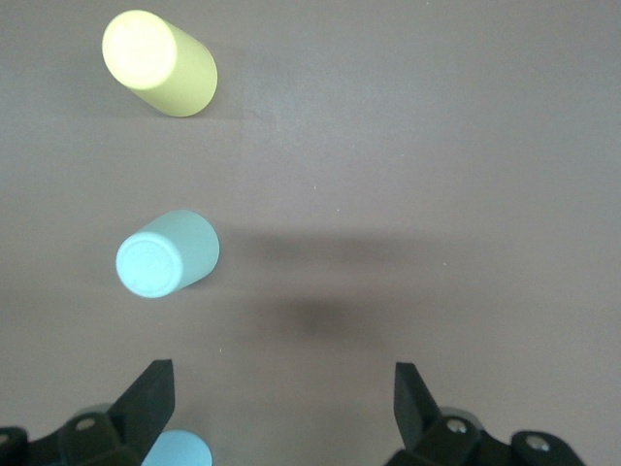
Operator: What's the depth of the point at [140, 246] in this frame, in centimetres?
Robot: 30.4 cm
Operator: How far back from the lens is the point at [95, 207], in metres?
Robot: 0.384 m
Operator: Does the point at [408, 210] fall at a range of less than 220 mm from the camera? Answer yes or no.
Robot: no
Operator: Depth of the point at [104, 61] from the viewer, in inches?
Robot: 14.2 in
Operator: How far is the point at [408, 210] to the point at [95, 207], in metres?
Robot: 0.319 m
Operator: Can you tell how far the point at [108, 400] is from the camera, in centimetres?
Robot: 41.9 cm
